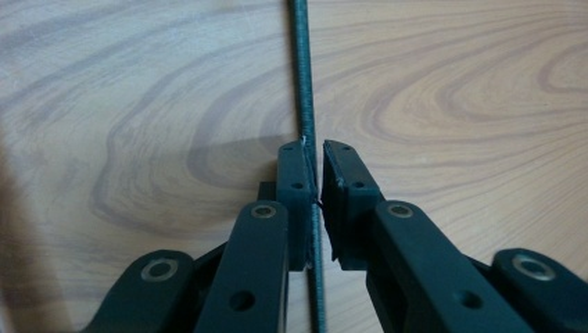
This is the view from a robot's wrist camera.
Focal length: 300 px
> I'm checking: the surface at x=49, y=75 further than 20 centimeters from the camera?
no
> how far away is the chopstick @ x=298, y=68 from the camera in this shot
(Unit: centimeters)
Roughly 11.4 centimeters from the viewpoint.
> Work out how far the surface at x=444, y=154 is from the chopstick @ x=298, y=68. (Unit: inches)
3.4 inches or so.
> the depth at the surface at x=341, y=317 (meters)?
0.122 meters.
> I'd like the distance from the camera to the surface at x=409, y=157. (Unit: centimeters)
Its depth is about 13.8 centimeters.
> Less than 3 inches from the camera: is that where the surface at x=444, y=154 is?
no
